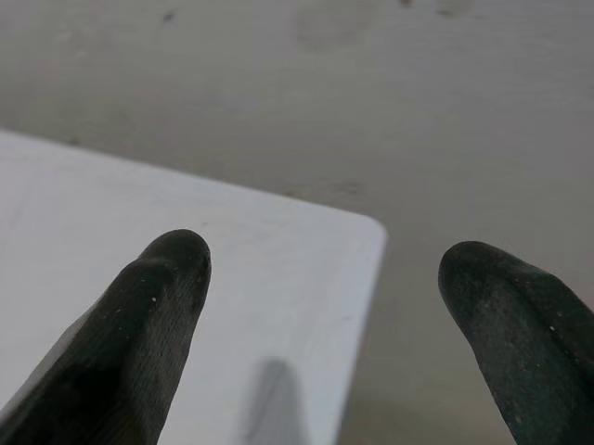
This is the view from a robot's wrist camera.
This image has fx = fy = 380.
The actual distance between the point at (x=360, y=286) and the point at (x=320, y=231) is close to 6.0 centimetres.
The actual distance between the point at (x=493, y=316) and the point at (x=533, y=309) is close to 1.2 centimetres.
The actual distance between the point at (x=102, y=195) and the point at (x=548, y=364) is close to 31.1 centimetres.
The picture puts the point at (x=360, y=286) at a depth of 24.1 centimetres.
The distance between the camera and the point at (x=493, y=316) comes out to 8.0 centimetres.
Of the point at (x=548, y=364) and the point at (x=293, y=258), the one in front from the camera's view is the point at (x=548, y=364).
